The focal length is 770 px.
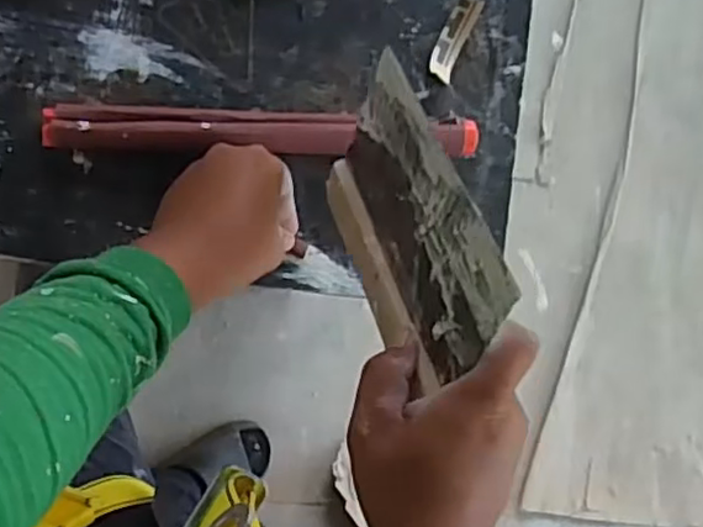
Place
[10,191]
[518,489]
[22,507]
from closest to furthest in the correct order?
[22,507] < [10,191] < [518,489]

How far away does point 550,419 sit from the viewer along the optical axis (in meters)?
1.504

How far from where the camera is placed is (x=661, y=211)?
157.2 cm

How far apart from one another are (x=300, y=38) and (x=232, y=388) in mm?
864

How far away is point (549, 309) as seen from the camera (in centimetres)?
149.7

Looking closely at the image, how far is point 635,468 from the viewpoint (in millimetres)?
1542

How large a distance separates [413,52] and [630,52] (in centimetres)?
106.2

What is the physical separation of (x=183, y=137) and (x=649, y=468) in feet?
4.275

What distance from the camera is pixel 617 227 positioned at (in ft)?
5.056

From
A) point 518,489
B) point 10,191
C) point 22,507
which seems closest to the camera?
point 22,507

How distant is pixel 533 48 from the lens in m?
1.502

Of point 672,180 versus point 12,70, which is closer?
point 12,70

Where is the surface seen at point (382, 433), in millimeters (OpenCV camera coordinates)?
(13, 85, 380)

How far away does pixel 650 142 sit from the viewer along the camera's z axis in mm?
1551

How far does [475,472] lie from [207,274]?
20.5cm

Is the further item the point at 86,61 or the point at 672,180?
the point at 672,180

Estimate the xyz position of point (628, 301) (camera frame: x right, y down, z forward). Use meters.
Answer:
(0.506, 0.078, 1.545)

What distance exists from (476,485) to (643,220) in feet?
4.230

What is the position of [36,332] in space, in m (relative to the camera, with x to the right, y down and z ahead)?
(-0.146, 0.032, 0.334)

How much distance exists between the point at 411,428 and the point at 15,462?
0.183 m

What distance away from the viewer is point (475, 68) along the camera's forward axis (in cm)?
63.6

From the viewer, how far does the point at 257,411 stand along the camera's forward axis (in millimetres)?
1348

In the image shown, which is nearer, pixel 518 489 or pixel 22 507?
pixel 22 507
